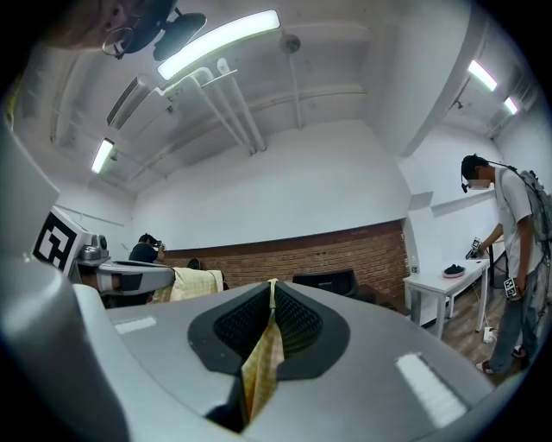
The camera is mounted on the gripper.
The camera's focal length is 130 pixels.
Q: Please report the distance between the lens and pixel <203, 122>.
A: Roughly 152.6 centimeters.
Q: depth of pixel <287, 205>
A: Roughly 155.4 centimeters.
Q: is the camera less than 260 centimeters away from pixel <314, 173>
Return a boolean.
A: True
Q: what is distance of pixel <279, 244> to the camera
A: Roughly 160.4 centimeters.
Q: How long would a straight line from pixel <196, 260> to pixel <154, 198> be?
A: Roughly 198.6 centimeters.
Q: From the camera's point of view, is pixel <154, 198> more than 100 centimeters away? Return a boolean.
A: True
